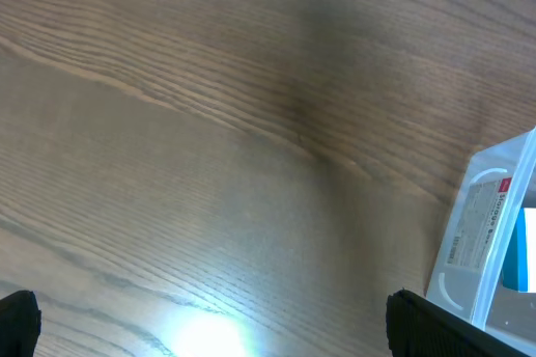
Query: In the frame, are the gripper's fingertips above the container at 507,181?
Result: no
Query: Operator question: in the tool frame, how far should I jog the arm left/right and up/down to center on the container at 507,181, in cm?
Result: right 24.2 cm, down 4.7 cm
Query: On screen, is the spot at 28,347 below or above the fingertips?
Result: below
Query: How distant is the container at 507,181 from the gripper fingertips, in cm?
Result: approx. 30.8 cm
